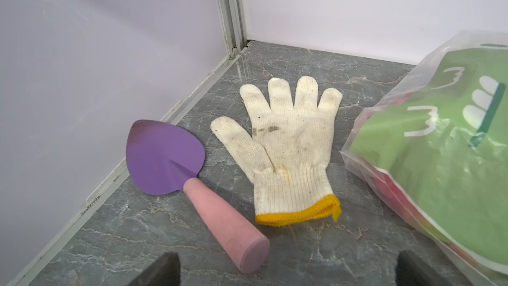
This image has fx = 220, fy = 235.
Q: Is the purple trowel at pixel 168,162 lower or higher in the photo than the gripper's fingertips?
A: higher
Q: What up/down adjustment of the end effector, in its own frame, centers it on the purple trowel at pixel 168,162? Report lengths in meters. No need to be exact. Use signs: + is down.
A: 0.04
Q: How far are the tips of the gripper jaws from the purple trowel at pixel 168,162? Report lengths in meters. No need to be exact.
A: 0.19
